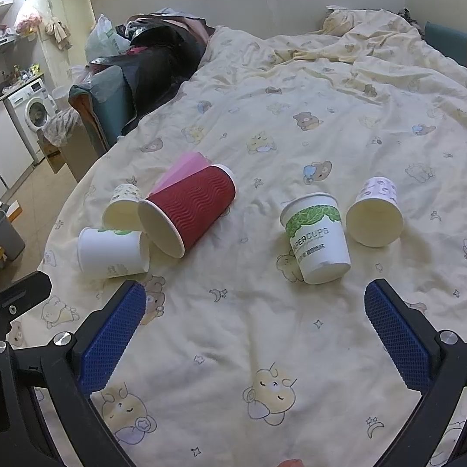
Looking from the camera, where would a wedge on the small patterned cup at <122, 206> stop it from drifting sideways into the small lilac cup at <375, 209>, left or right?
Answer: Right.
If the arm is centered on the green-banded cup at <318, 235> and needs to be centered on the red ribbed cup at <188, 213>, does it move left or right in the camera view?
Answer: Left.
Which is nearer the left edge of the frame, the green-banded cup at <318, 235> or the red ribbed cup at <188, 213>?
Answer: The red ribbed cup.
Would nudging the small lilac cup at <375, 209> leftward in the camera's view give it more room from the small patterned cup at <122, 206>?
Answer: No.
